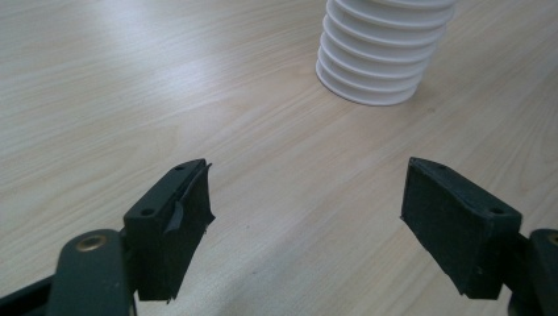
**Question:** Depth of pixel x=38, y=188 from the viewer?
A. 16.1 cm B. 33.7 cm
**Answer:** A.

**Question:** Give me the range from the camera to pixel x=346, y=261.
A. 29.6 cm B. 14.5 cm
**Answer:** B.

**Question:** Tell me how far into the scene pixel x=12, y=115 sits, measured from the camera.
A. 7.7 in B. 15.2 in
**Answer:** A.

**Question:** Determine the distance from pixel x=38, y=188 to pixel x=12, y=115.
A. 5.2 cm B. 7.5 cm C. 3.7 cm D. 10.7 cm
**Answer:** B.

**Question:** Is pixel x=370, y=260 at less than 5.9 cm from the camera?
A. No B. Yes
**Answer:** A.

